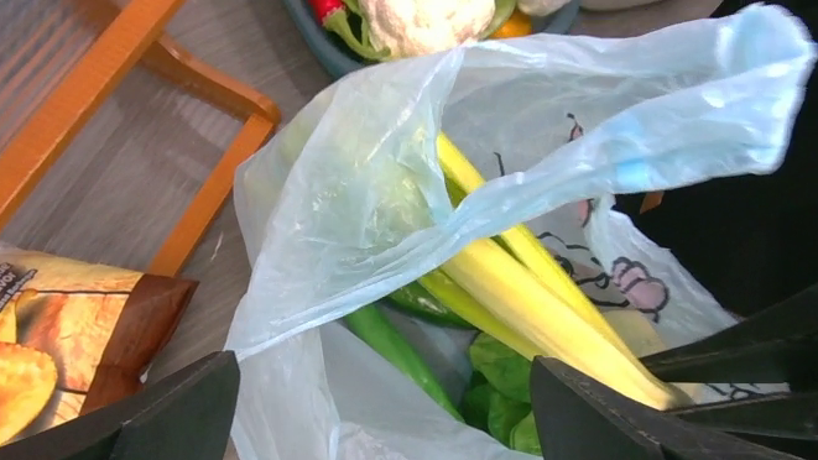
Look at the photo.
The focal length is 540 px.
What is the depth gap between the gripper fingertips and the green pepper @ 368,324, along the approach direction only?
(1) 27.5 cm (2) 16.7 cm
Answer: 2
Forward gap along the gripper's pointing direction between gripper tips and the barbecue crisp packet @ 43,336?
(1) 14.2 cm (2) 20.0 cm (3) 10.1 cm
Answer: 3
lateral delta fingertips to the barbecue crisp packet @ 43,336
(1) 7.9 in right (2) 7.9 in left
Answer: 2
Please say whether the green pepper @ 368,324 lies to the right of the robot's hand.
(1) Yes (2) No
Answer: 2
